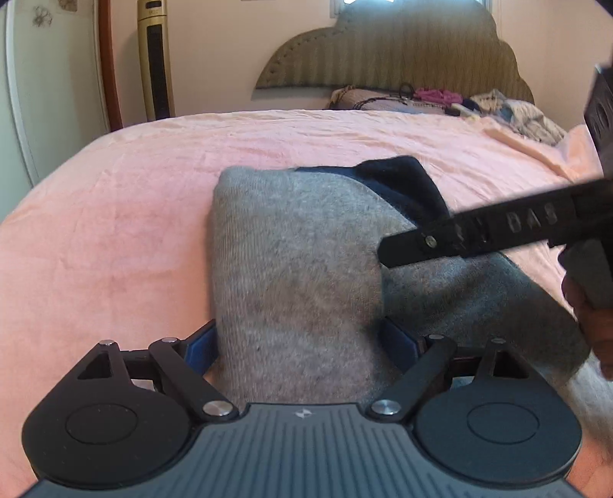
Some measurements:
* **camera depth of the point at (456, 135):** 530 millimetres.
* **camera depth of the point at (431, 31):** 1079 millimetres.
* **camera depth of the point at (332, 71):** 1193 millimetres.
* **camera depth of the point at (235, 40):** 1024 millimetres.
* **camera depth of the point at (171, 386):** 71 millimetres.
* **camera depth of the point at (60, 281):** 175 millimetres.
